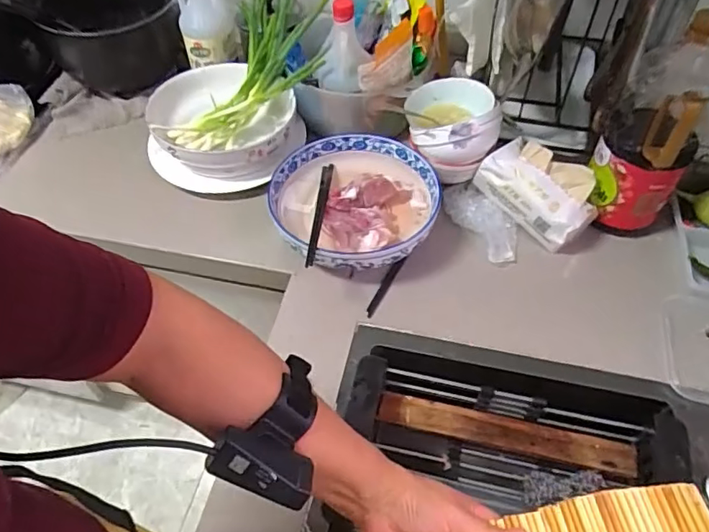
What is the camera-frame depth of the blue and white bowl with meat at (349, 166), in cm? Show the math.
Edges: (266, 200), (442, 200)
True size across the line of sight ≈ 24.2 cm
Apparent size = 442 - 266 = 176 px
Focal length ≈ 550 px
Depth = focal length · true size / apparent size = 550 · 24.2 / 176 = 75.6 cm
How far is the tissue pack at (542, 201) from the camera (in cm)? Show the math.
Edges: (492, 152), (577, 236)
True size across the line of sight ≈ 16.6 cm
Apparent size = √((577 - 492)² + (236 - 152)²) = 120 px
Depth = focal length · true size / apparent size = 550 · 16.6 / 120 = 76.1 cm
